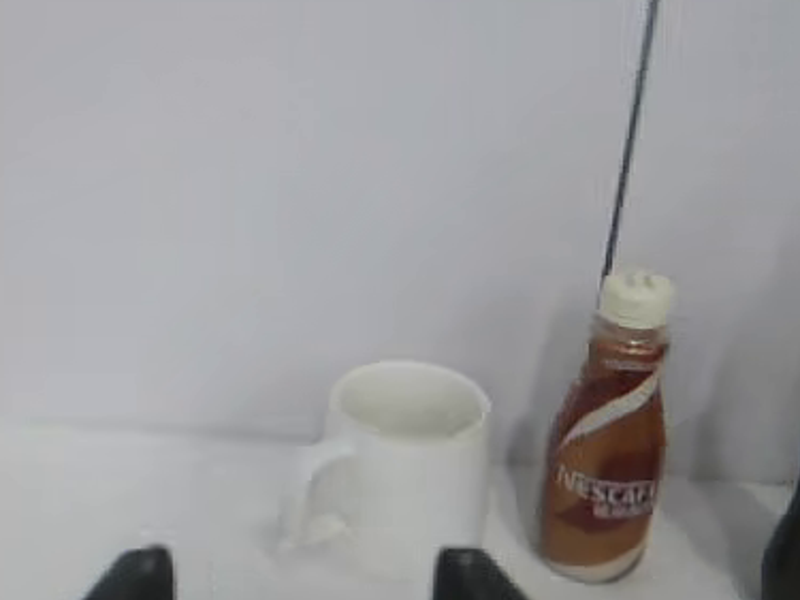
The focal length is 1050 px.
- measured depth of the white mug near (x=393, y=490): 51 centimeters.
- the white mug near (x=393, y=490) real width: 9 centimeters.
